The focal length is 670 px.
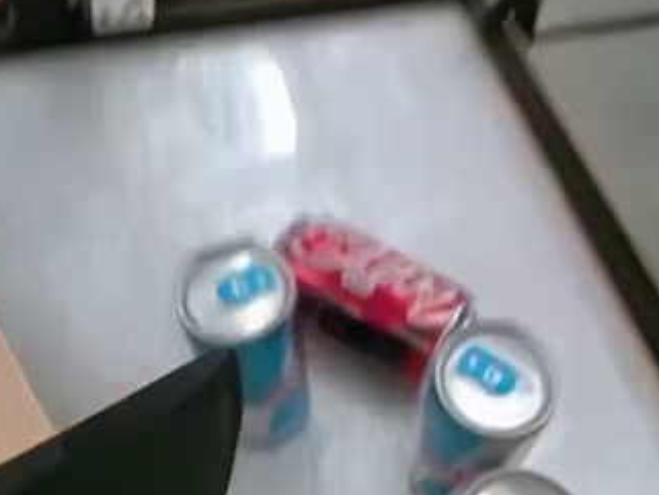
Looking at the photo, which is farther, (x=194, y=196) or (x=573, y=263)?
(x=194, y=196)

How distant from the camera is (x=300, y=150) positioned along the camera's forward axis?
52.9 centimetres

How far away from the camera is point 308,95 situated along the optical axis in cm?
56.7

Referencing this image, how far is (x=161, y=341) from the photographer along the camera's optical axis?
0.433 meters

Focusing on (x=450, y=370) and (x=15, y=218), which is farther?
(x=15, y=218)

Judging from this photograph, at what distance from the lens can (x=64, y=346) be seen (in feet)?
1.426

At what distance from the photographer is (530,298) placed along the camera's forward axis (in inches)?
17.39

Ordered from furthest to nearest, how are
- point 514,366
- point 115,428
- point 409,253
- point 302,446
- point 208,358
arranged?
point 409,253
point 302,446
point 514,366
point 208,358
point 115,428

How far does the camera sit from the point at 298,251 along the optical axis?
1.284 ft

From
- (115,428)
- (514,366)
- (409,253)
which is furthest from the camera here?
(409,253)

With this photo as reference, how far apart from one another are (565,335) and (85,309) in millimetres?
315

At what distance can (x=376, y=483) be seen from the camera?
0.374m

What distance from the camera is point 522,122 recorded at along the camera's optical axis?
54.3 centimetres

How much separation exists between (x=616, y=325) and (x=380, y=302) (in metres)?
0.174

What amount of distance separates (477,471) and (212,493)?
0.216 meters

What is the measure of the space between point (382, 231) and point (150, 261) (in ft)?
0.530

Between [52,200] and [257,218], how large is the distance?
150 mm

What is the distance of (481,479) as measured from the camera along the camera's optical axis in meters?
0.256

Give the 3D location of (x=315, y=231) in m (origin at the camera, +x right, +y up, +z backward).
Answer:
(-0.007, 0.009, -0.400)

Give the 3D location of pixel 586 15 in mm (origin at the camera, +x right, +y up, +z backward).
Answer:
(847, 764, -2141)

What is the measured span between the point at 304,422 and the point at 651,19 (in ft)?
7.283

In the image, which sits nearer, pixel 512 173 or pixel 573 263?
pixel 573 263

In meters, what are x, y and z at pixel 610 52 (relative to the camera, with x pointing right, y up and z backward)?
(0.882, 0.611, -2.025)
